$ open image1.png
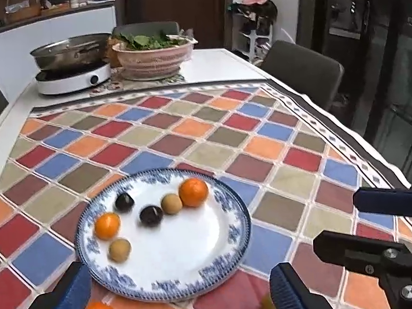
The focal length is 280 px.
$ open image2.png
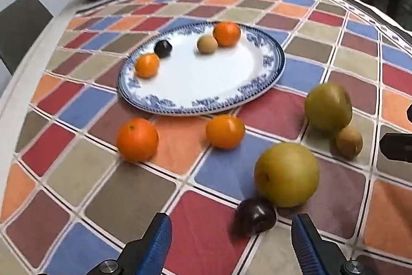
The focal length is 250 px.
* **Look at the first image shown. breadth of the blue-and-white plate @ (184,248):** 0.213 meters
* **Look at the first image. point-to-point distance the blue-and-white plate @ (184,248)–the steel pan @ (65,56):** 0.662 meters
